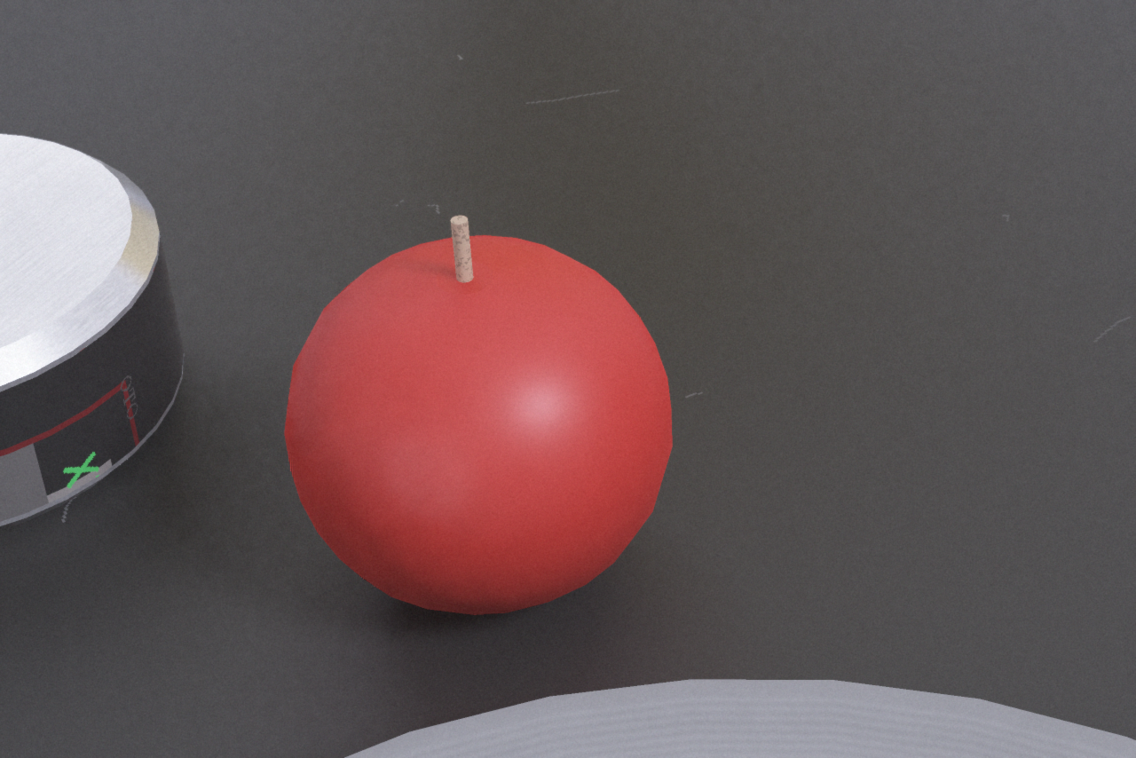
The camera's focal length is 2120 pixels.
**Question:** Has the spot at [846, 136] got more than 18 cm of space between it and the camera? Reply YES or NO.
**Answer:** YES

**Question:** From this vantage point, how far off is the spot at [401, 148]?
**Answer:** Roughly 45.1 cm.

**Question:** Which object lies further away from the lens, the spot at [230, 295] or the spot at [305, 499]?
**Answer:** That's the spot at [230, 295].

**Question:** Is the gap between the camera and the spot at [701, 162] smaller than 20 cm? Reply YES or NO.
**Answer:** NO

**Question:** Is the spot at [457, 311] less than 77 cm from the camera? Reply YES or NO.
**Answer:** YES

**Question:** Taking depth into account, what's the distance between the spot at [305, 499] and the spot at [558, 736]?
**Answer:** I'd say 5.9 cm.

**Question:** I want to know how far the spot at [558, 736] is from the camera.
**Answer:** Depth: 28.7 cm.

